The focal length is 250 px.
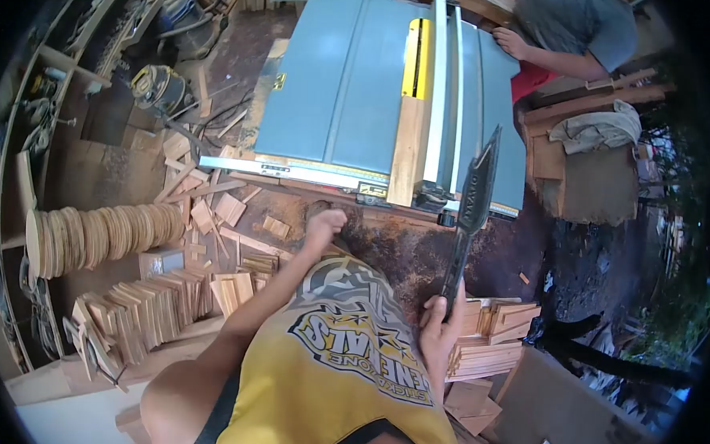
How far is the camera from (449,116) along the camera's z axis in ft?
1.68

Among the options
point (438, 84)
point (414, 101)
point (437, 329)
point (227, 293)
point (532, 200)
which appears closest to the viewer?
point (437, 329)

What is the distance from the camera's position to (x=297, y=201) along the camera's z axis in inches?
53.27

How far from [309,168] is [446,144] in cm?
31.5

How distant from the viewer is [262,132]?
1.636ft

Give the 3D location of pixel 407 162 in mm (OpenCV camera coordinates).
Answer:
(110, -124, 498)

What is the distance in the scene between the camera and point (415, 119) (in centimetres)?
49.6

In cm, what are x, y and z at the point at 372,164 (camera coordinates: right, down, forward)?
(3.7, -12.4, 51.9)

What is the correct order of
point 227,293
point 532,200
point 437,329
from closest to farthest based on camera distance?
1. point 437,329
2. point 227,293
3. point 532,200

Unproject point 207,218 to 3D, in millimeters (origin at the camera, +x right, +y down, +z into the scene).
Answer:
(-881, -24, 1290)

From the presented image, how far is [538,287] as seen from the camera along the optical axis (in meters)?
1.52

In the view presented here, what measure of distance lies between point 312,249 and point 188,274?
3.486ft

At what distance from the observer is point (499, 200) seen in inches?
21.40

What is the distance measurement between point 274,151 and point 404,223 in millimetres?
1024

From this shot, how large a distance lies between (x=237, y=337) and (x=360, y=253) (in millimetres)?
1065

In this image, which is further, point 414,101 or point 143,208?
point 143,208

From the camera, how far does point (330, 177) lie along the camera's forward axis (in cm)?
52.0

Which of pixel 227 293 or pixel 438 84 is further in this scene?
pixel 227 293

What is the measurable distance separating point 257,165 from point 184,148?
1141 millimetres

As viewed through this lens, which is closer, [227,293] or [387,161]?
[387,161]

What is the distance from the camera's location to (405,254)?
1405 mm

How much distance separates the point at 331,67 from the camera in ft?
1.64

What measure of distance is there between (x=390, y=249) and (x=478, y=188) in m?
1.13
